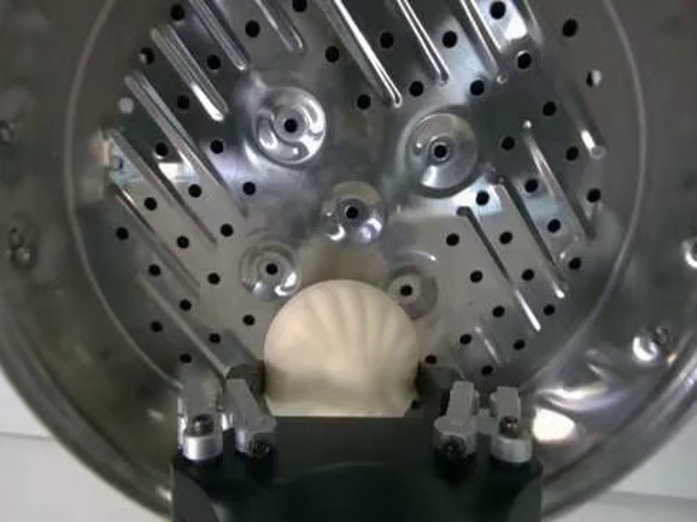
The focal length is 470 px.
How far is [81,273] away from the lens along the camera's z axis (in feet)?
0.74

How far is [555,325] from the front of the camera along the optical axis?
0.849ft

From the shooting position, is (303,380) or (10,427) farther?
(10,427)

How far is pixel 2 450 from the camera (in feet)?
1.40

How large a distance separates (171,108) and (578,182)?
0.648 feet

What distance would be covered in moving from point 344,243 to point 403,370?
0.228 feet

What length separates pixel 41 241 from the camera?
19.8 cm

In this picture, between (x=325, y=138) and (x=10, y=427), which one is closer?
(x=325, y=138)

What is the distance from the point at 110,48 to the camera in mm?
194

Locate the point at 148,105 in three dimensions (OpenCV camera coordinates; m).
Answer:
(-0.093, -0.072, 0.209)

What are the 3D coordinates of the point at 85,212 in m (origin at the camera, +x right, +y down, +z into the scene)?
(-0.128, -0.024, 0.218)

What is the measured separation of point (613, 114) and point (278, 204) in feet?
0.53

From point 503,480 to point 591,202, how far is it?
15.5cm

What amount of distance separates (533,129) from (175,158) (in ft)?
0.56

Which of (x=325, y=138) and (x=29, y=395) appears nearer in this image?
(x=29, y=395)

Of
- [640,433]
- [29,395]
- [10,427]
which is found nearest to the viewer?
[29,395]

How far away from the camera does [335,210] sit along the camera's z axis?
0.23 metres

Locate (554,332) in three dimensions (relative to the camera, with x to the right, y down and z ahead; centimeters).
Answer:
(11.2, 3.9, 26.0)

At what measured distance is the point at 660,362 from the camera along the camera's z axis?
20.5 cm

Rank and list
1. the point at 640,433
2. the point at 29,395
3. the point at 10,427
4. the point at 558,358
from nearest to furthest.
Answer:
the point at 29,395
the point at 640,433
the point at 558,358
the point at 10,427

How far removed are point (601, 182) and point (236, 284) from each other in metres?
0.19

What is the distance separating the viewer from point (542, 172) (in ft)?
0.75

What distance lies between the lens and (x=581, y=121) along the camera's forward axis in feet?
0.73
